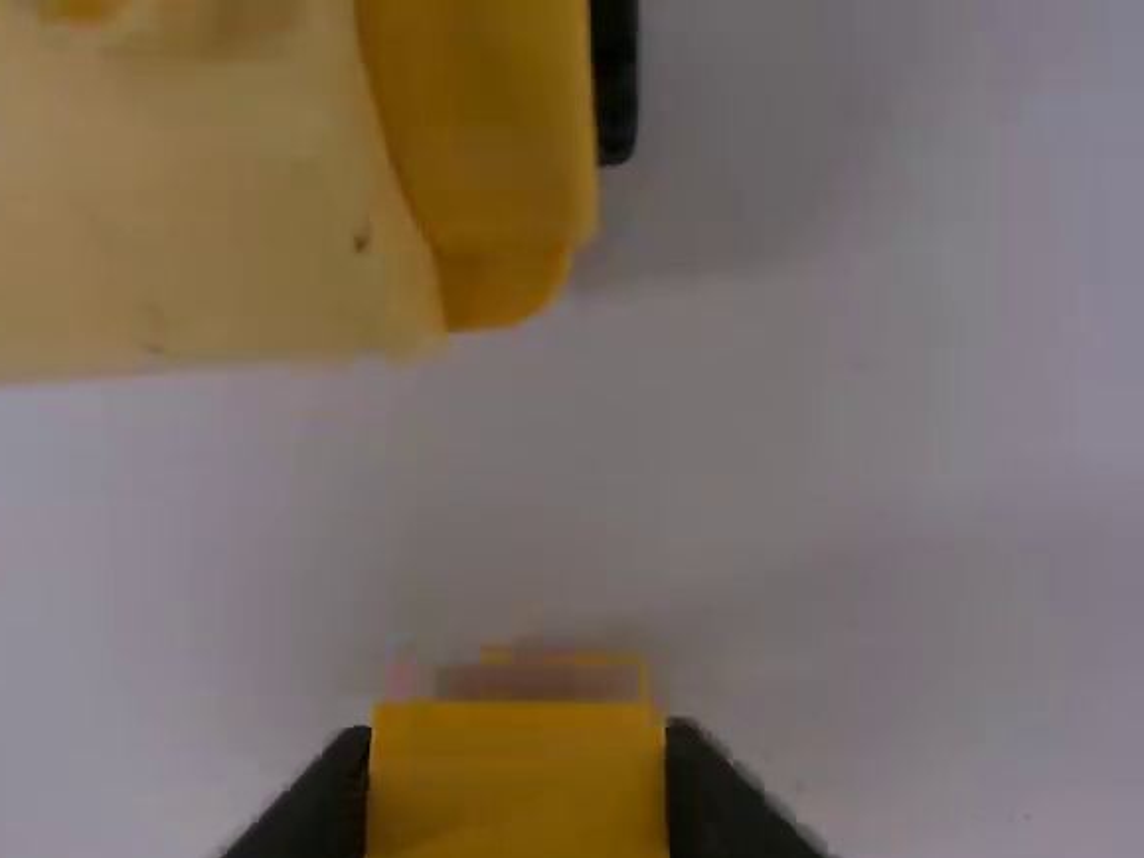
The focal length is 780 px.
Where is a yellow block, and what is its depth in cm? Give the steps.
Pixel: (516, 849)
Opposite edges: (366, 823), (666, 823)
Size in the image = 666 - 366 = 300 px
Actual size ≈ 3.1 cm
Distance = focal length · actual size / size in the image = 780 · 3.1 / 300 = 8.1 cm
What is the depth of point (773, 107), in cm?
6.5
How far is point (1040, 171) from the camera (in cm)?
6.6
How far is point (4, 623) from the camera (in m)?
0.100
